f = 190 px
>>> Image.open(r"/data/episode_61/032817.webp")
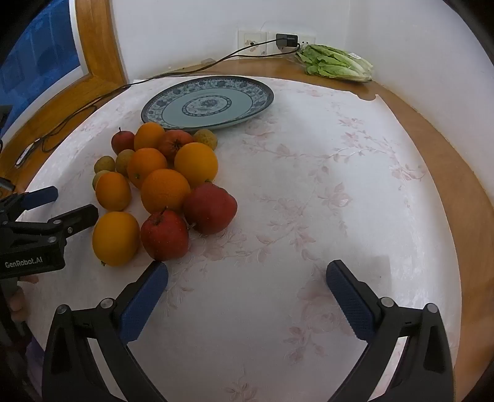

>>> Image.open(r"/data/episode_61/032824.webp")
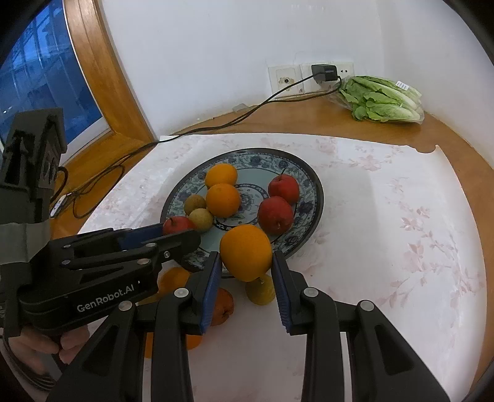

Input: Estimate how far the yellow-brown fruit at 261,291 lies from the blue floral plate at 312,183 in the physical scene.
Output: About 5 inches.
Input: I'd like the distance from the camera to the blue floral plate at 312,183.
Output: I'd say 7 inches.
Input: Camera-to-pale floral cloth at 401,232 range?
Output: Depth: 5 inches.
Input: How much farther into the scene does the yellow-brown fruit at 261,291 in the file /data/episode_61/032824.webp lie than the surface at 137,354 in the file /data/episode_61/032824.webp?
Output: Estimated 3 inches.
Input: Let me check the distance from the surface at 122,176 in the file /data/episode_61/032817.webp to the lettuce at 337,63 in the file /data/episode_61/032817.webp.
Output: Estimated: 20 inches.
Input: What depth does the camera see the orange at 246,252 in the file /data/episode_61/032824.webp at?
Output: Somewhere near 4 inches.
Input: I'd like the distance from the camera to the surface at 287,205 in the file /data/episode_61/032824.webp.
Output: Roughly 6 inches from the viewpoint.
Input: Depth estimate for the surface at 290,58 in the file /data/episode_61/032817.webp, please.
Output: Estimated at 15 inches.
